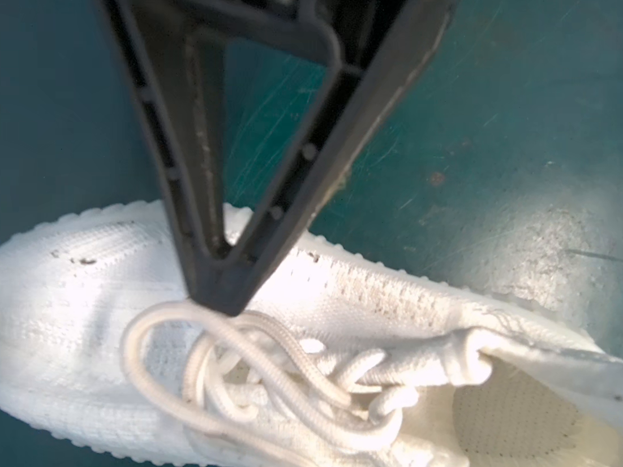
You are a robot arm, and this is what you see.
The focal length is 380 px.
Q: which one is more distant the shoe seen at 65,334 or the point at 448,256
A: point at 448,256
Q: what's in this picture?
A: a white knit sneaker with white laces lies on a scuffed dark green surface, with a black gripper finger reaching over it.
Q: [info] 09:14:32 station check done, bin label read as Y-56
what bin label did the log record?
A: the log recorded the bin label as Y-56.
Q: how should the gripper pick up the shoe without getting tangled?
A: keep clear of the loose lace loops and grip the shoe gently by its side or the edge of its opening.
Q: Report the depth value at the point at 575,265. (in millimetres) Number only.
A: 167
